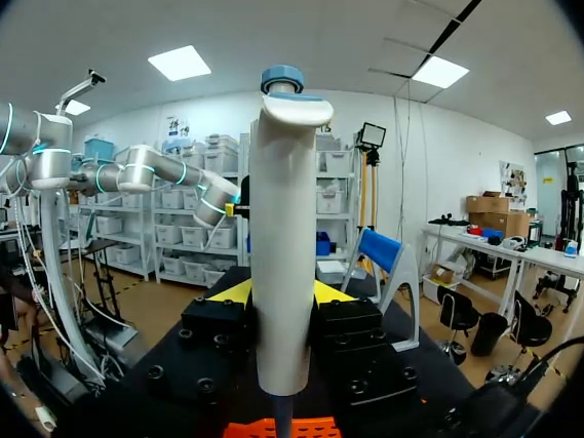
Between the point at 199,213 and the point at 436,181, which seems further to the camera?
the point at 436,181

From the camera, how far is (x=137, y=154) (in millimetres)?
619

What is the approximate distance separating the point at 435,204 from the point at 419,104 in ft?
5.072

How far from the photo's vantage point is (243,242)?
7.347ft

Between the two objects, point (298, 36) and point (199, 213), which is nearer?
point (199, 213)

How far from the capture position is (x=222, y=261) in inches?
97.35

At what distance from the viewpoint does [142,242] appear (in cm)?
224.8

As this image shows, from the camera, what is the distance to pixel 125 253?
238.8cm

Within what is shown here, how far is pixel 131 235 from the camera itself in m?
2.651

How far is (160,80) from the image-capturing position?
6.573 ft

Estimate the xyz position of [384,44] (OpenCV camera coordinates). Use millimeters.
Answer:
(940, -1681, 1463)

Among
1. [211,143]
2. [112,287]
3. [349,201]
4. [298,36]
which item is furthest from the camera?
[349,201]

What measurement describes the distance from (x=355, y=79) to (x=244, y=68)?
1385 mm

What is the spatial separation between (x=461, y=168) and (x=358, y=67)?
2.279 meters

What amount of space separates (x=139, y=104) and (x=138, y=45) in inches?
61.93

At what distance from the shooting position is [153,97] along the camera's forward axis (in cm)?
240.8

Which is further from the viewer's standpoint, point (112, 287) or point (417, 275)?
point (112, 287)

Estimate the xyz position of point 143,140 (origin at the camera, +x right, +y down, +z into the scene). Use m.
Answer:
(-2.374, -1.223, 2.689)

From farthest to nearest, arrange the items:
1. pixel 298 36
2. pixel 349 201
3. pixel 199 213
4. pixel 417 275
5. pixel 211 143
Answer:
pixel 349 201 → pixel 211 143 → pixel 298 36 → pixel 199 213 → pixel 417 275

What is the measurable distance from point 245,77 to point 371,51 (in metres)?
1.545

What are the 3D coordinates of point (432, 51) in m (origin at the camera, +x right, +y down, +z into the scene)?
(1.483, -1.661, 1.351)

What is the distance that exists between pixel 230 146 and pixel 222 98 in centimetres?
99.9

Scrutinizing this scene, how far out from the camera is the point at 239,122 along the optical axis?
8.681 feet
